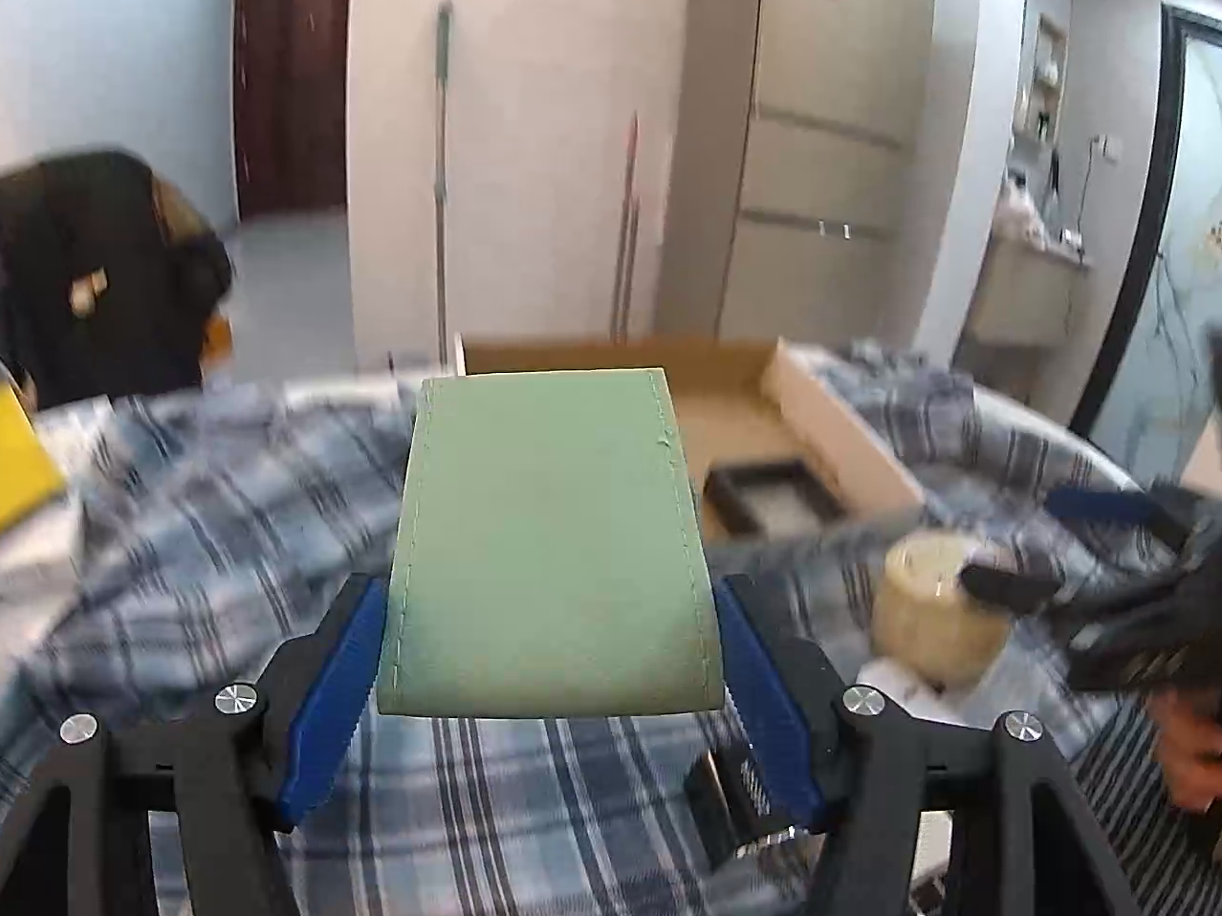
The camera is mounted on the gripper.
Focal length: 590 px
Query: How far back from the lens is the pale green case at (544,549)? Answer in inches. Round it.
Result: The pale green case at (544,549) sits about 5 in away.
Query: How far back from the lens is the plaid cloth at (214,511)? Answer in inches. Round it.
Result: The plaid cloth at (214,511) sits about 10 in away.
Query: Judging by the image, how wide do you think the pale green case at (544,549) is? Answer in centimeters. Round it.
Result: Close to 7 cm.
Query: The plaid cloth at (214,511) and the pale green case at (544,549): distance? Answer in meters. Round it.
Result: Approximately 0.21 m.
